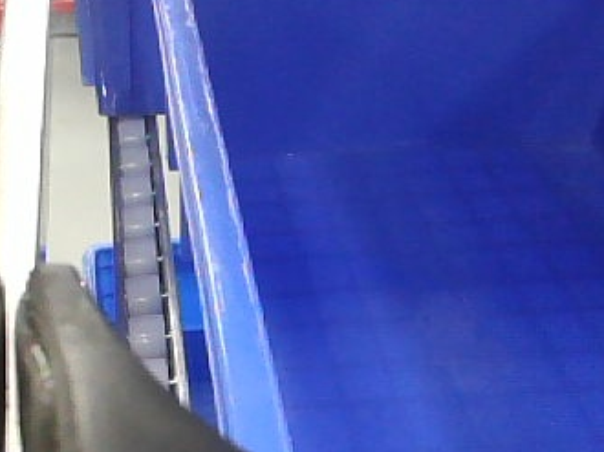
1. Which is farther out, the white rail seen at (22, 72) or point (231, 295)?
The white rail seen at (22, 72).
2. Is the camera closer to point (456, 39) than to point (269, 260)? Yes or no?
No.
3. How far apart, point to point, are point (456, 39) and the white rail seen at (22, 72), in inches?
12.3 inches.
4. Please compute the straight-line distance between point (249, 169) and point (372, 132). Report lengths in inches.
3.8 inches.
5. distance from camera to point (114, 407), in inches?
3.3 inches.
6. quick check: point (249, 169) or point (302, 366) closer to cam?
Point (302, 366).
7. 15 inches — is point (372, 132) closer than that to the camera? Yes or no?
No.
